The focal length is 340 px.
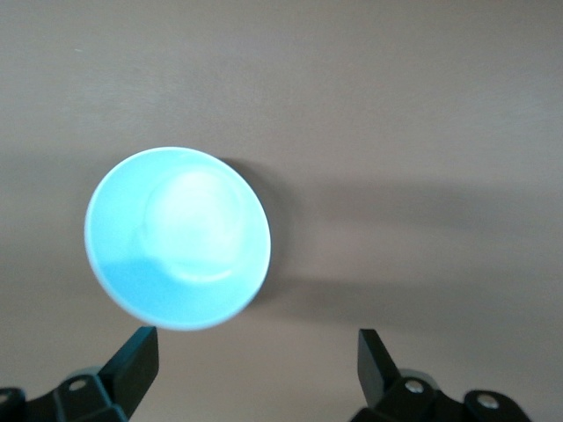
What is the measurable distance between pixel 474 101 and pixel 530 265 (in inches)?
5.15

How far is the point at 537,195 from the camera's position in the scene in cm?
24.6

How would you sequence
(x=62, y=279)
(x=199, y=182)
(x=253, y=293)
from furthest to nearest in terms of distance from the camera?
1. (x=62, y=279)
2. (x=199, y=182)
3. (x=253, y=293)

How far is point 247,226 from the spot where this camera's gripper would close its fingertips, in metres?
0.104

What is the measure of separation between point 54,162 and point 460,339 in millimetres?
350

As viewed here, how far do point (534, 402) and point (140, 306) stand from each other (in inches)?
12.50

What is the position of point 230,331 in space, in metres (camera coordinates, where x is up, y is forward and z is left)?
(-0.098, 0.281, 0.044)

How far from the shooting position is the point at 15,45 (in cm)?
25.0

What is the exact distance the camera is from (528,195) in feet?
0.810

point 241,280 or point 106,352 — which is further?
point 106,352

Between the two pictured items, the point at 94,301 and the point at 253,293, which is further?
the point at 94,301

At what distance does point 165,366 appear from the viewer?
29.0 cm

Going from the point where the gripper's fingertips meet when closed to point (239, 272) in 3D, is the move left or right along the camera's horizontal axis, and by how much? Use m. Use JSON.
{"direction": "left", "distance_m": 0.022}

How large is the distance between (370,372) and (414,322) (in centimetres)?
16.4

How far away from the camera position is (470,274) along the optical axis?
26.1 centimetres

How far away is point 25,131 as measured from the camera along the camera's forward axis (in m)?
0.261

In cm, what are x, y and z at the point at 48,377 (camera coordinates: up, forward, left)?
(-14.6, 29.9, 20.8)

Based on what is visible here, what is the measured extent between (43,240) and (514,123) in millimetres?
372

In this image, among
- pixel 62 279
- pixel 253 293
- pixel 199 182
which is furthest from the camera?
pixel 62 279

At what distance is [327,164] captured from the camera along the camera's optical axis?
0.253m

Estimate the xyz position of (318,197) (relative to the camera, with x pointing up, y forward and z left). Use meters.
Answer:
(0.011, 0.258, -0.027)

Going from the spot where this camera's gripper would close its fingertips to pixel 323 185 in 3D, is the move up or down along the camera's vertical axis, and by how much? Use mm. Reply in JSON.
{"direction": "up", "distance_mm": 80}

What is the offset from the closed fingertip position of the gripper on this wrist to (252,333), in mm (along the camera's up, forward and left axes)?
(-40, 116, 15)

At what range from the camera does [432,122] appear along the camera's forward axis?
0.798 ft

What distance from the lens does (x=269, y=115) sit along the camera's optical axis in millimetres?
249

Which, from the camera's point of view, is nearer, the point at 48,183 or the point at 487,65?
the point at 487,65

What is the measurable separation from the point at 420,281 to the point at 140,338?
0.686 feet
